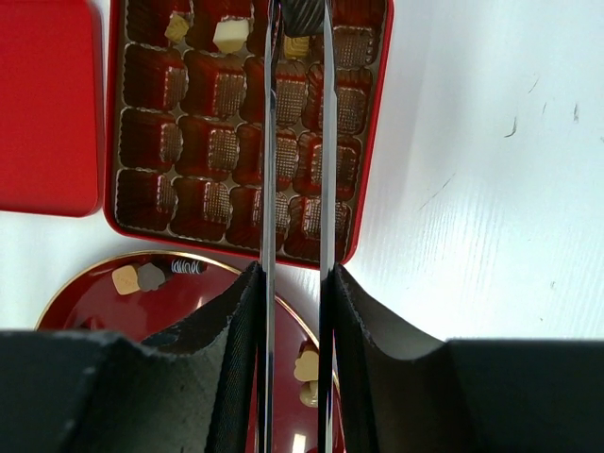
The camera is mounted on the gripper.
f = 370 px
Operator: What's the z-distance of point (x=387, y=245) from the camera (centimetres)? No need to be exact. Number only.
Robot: 29
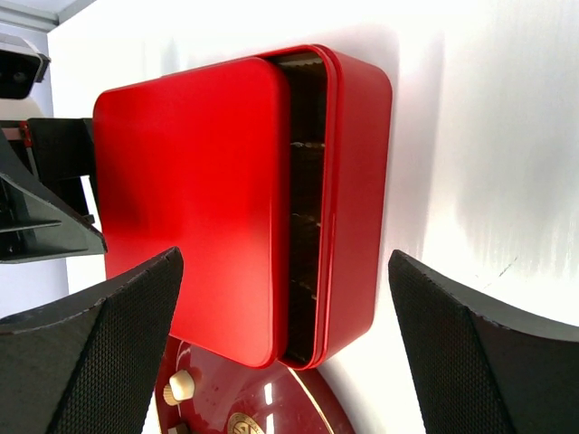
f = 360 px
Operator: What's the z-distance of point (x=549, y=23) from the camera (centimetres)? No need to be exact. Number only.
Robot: 16
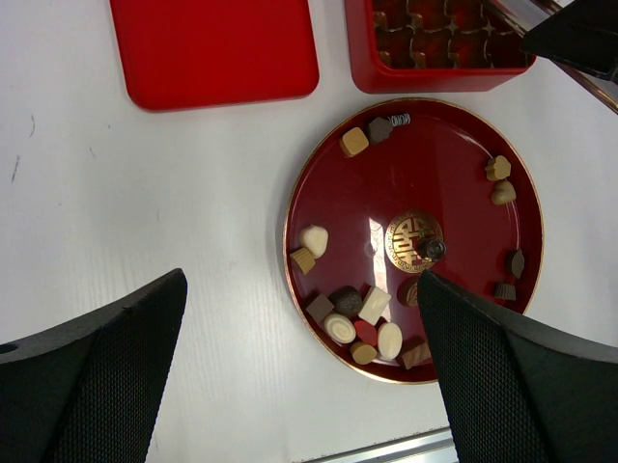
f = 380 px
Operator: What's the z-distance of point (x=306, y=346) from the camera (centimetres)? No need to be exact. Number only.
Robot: 40
